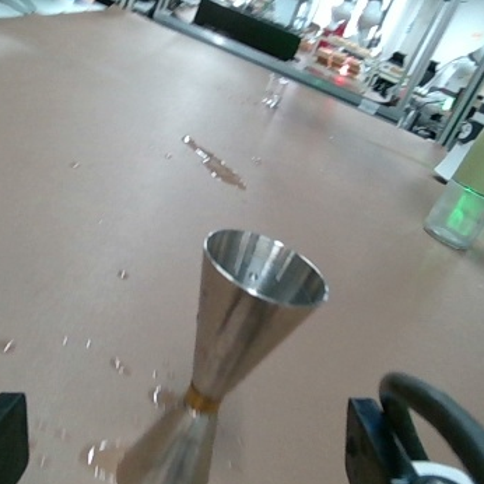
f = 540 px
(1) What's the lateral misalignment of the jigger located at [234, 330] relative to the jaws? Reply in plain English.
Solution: Should be 15 mm right.
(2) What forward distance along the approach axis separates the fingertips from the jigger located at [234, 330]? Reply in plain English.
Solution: 21 mm more.
